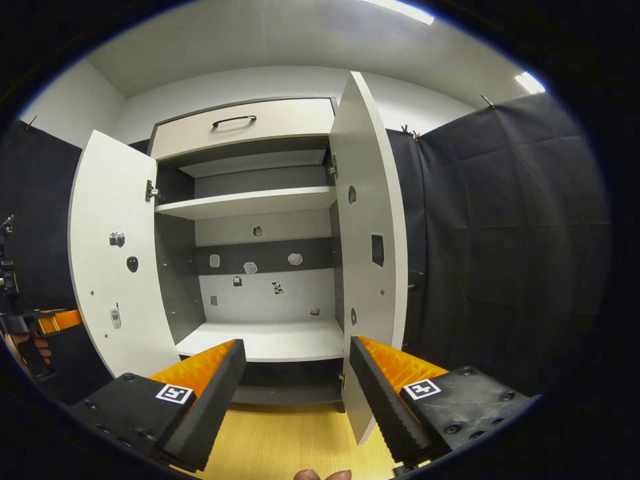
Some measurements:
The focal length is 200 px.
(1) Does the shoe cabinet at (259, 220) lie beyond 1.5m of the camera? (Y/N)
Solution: N
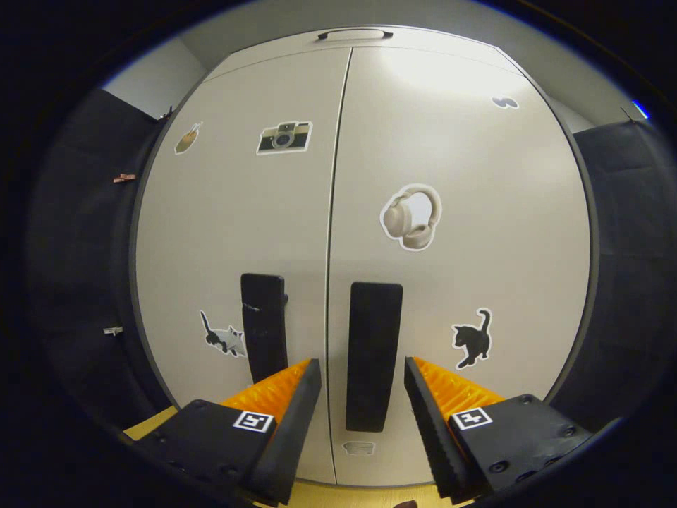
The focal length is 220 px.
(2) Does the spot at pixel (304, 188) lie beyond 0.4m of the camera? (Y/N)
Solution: N
